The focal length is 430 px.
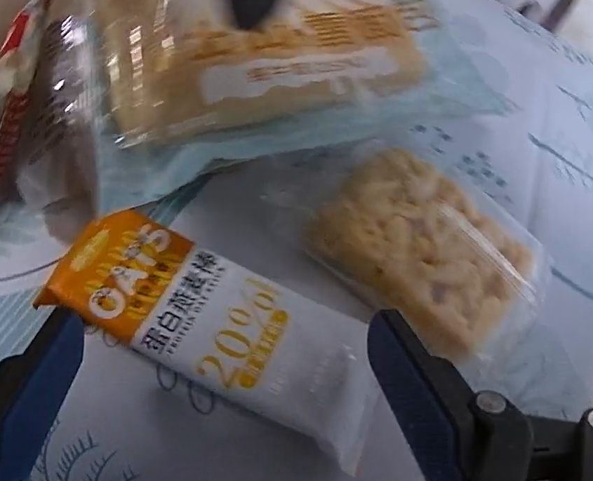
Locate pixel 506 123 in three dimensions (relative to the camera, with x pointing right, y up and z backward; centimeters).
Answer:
(12.9, 6.6, -23.1)

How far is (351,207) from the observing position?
0.15 m

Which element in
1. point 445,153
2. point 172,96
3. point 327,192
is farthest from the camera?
point 445,153

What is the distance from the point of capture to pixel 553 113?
0.805 ft

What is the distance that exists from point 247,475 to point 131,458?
40 millimetres

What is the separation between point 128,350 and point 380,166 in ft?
0.38

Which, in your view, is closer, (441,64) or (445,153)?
(441,64)

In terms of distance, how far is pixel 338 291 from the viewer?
0.17 m

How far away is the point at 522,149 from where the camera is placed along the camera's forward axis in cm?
22.3

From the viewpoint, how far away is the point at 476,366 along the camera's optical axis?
163mm

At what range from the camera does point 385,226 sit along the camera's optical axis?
0.500 ft

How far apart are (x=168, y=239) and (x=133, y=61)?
62 mm

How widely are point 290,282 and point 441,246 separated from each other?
59mm

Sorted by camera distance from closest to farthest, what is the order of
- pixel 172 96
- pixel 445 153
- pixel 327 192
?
pixel 172 96
pixel 327 192
pixel 445 153

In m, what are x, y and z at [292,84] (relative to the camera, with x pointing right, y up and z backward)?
(0.000, 0.045, -0.120)

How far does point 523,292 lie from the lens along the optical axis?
15.2cm

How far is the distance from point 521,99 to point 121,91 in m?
0.24

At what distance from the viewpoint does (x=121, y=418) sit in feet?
0.43

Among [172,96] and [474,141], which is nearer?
[172,96]

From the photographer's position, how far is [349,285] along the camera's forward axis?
16.2 cm

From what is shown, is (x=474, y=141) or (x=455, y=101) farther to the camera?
(x=474, y=141)

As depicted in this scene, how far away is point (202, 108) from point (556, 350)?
0.18m

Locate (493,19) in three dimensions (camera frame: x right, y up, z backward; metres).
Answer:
(0.164, 0.167, -0.284)
